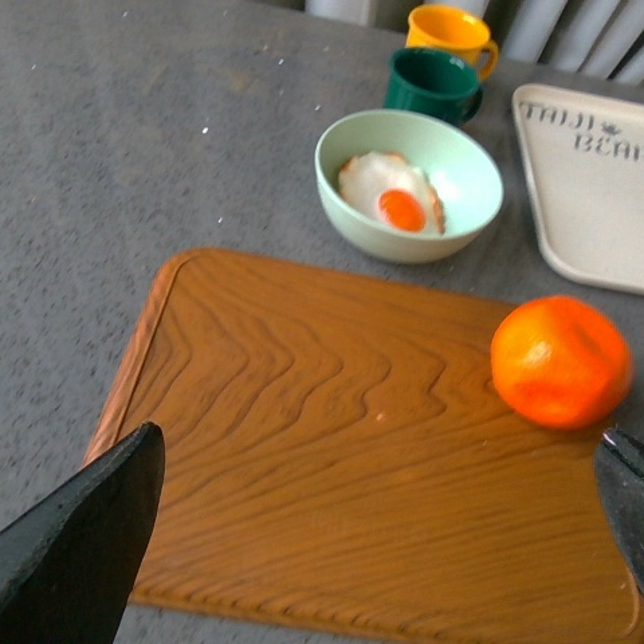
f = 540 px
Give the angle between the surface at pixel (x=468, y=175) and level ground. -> About 68 deg
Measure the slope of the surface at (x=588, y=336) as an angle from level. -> About 8 deg
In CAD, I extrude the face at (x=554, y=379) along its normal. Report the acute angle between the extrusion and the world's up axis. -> About 63 deg
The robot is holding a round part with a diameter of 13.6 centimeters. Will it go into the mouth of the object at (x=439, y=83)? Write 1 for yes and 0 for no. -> 0
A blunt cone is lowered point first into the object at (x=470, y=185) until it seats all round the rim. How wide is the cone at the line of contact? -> About 12.9 centimeters
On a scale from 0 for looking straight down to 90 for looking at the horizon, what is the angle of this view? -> About 37 deg
